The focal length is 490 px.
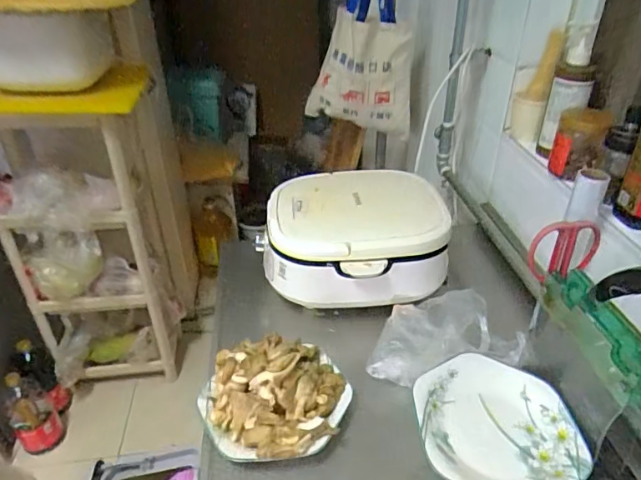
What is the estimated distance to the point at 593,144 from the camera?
2.385ft

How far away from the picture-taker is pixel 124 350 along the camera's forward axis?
1635 millimetres

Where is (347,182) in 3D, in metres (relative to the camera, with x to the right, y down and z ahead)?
(0.052, -0.110, 0.923)

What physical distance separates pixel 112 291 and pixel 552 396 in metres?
1.271

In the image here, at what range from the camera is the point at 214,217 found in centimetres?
196.5

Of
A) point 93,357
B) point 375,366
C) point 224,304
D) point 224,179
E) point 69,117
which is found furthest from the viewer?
point 224,179

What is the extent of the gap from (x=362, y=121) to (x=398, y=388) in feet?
2.808

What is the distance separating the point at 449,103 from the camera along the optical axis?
1277 mm

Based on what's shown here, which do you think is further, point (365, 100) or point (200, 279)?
point (200, 279)

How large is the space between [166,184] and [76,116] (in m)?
0.676

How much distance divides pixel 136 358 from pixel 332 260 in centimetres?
111.4

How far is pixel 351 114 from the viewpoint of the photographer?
1.339 m

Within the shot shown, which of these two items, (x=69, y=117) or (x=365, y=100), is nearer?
(x=69, y=117)

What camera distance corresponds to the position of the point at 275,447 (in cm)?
60.9

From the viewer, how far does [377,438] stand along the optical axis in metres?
0.656

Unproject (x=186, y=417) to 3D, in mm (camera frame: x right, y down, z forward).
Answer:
(-578, 770, 2159)

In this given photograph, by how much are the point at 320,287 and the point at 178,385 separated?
1.552 m

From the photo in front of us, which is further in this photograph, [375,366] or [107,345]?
[107,345]

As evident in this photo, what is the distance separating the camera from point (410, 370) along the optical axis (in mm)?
711

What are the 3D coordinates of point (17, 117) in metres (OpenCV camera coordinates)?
(-0.695, -0.283, 1.171)

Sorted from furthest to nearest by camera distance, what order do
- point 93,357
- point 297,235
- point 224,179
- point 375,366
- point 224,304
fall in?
point 224,179
point 93,357
point 224,304
point 297,235
point 375,366

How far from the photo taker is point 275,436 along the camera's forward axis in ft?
2.046

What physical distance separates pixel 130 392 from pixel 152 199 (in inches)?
34.59
